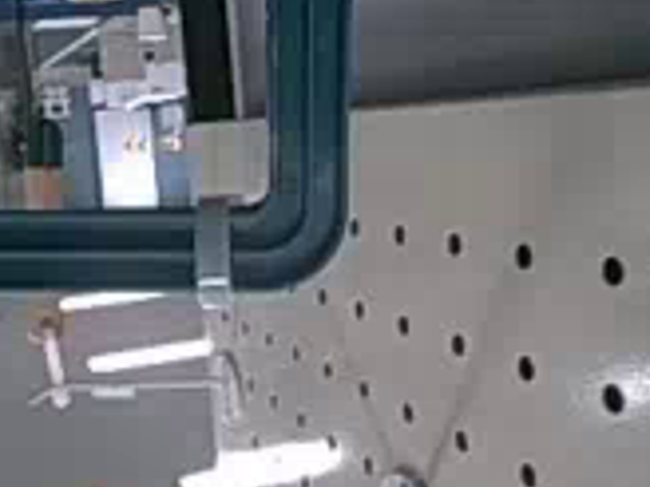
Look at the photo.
Depth to the surface at (497, 164), please.
[A] 0.81m
[B] 0.43m
[C] 0.23m
[D] 1.53m
[C] 0.23m
Between the surface at (513, 21) and the surface at (505, 132), which is nearer the lens?
[A] the surface at (505, 132)
[B] the surface at (513, 21)
[A] the surface at (505, 132)
Is the surface at (251, 413) nearer the camera than the surface at (1, 1), or is it the reverse?
[A] the surface at (1, 1)
[B] the surface at (251, 413)
[B] the surface at (251, 413)
